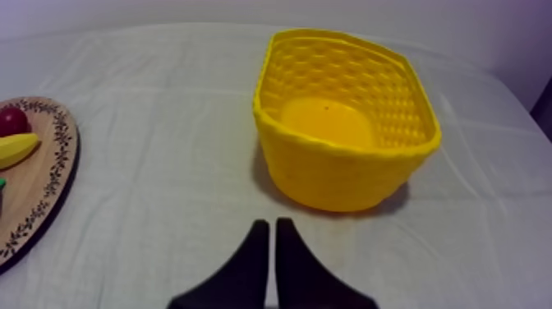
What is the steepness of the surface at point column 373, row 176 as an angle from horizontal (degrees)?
roughly 83 degrees

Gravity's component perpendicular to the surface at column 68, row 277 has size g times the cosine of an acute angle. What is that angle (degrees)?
roughly 0 degrees

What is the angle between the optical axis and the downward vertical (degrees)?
roughly 44 degrees

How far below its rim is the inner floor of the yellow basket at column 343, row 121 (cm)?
roughly 10 centimetres

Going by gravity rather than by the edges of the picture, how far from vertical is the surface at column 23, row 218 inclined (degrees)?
roughly 80 degrees

